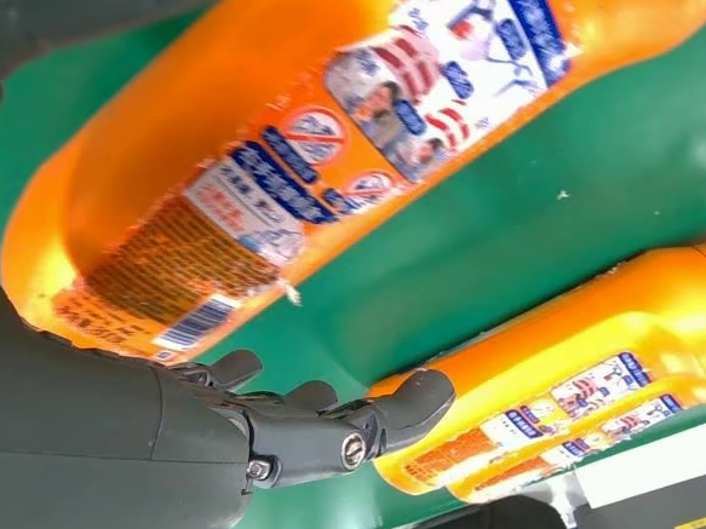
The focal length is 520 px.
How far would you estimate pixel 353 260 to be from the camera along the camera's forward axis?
0.940 feet

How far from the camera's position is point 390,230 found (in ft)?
0.897

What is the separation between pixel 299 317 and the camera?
316 millimetres

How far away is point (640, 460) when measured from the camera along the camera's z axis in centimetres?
67.8

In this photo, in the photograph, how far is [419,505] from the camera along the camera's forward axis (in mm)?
706
